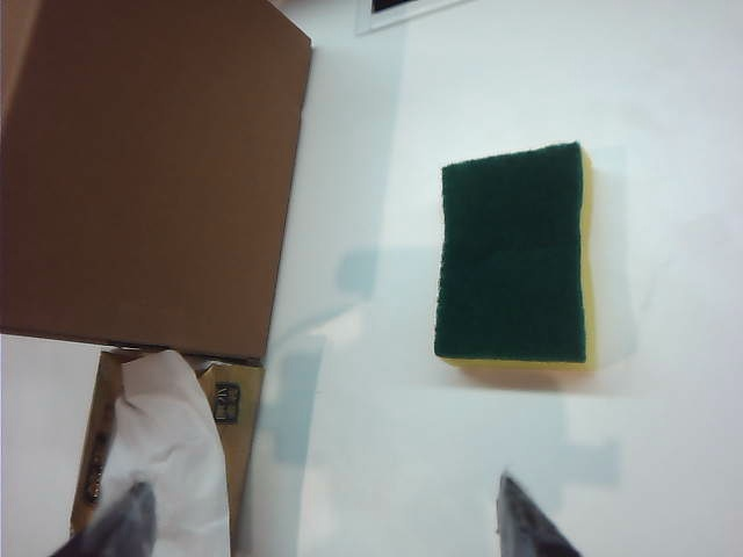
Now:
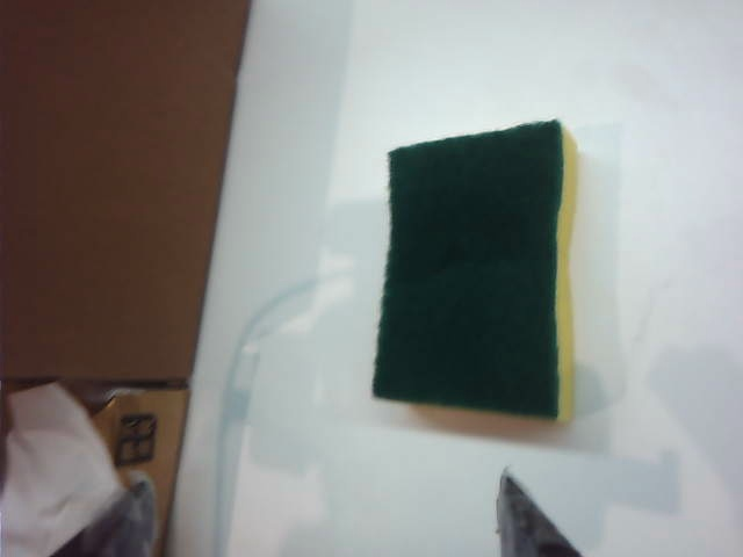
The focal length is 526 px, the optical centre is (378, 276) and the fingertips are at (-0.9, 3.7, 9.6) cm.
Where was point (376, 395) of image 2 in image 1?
[436, 354]
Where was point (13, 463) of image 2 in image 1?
[120, 422]
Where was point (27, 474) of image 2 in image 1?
[136, 428]
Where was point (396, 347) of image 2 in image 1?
[452, 317]
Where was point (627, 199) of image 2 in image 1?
[632, 202]
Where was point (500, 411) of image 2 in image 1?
[540, 359]
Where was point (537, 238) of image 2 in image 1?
[565, 229]
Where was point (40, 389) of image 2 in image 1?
[155, 355]
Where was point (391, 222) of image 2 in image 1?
[445, 221]
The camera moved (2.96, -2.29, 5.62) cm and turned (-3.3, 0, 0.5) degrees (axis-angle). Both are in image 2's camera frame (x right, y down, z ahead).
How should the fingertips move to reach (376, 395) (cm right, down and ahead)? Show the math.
In image 1: (436, 354)
Lens distortion: small
Without the rotation = (436, 354) rotated by (3.3, 0, -0.5) degrees = (436, 323)
Parallax in y = 323 - 395 = -72 px
Pixels from centre = 323 - 276 = 47 px
Depth = (focal length * move down - pixels from centre * move ahead) / parallax = (526 * (-2.29) - 47 * 5.62) / (-72) = (-1204.54 - 264.14) / (-72) = -1468.68 / (-72) = 20.4 cm
Right of the camera = (x - centre x) * depth / focal length = (376 - 378) * 20.4 / 526 = -0.1 cm
Down from the camera = (y - centre y) * depth / focal length = (395 - 276) * 20.4 / 526 = 4.6 cm
From the fingertips = (right, down, depth) - fingertips = (-0.1, 4.6, 20.4) - (-0.9, 3.7, 9.6) = (0.8, 0.9, 10.8) cm
Is that point where the fingertips would close? no
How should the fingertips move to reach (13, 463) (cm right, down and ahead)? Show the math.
In image 1: (120, 422)
Lens distortion: small
Without the rotation = (120, 422) rotated by (3.3, 0, -0.5) degrees = (125, 392)
Parallax in x = 125 - 13 = 112 px
Pixels from centre = 125 - 378 = -253 px
Depth = (focal length * move right - pixels from centre * move ahead) / parallax = (526 * 2.96 - (-253) * 5.62) / 112 = (1556.96 - (-1421.86)) / 112 = 2978.82 / 112 = 26.6 cm
Right of the camera = (x - centre x) * depth / focal length = (13 - 378) * 26.6 / 526 = -18.5 cm
Down from the camera = (y - centre y) * depth / focal length = (463 - 276) * 26.6 / 526 = 9.5 cm
From the fingertips = (right, down, depth) - fingertips = (-18.5, 9.5, 26.6) - (-0.9, 3.7, 9.6) = (-17.6, 5.8, 17.0) cm
Is that point where the fingertips would close? no
